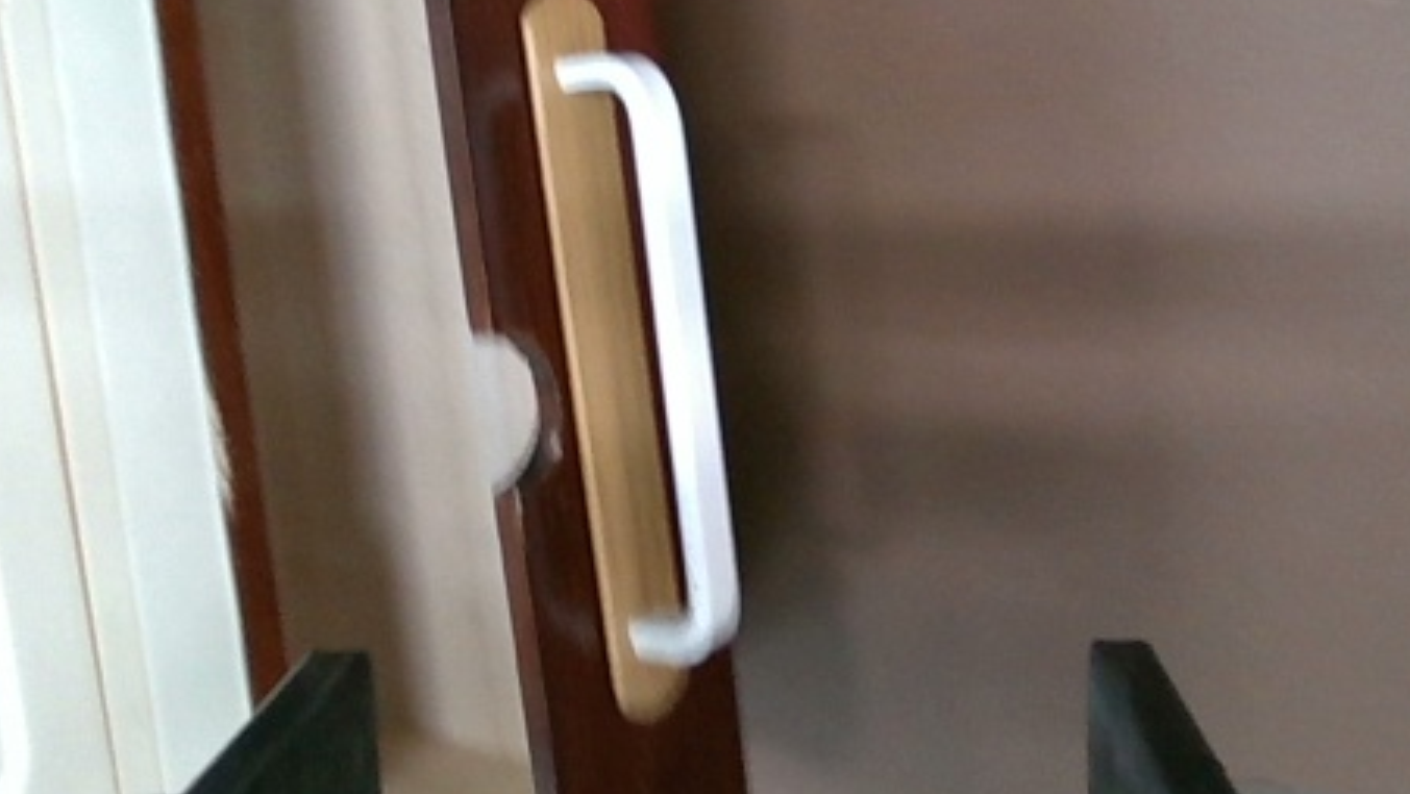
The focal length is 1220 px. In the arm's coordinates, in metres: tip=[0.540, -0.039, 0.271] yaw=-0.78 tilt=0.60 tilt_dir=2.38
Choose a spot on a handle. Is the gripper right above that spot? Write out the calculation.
Handle: pixel (689, 636)
Going straight down, the gripper lands at: (1250, 252)
Offset right in the image ≈ -0.107 m
Offset up in the image ≈ -0.091 m
Image right, in the arm's axes = (cos(yaw), sin(yaw)) = (cos(-0.78), sin(-0.78)) = (0.711, -0.703)
Image up, in the arm's axes = (-sin(yaw), cos(yaw)) = (0.703, 0.711)
Move = offset right × image right + offset up × image up = -0.107 × (0.711, -0.703) + (-0.091) × (0.703, 0.711) = (-0.140, 0.011) m
Goal = tip + move = (0.540, -0.039) + (-0.140, 0.011) = (0.400, -0.028) m
Distance to move = √((-0.140)² + 0.011²) = 0.140 m
Lined up (within 0.02 m)? 0.140 ≥ 0.02, so no
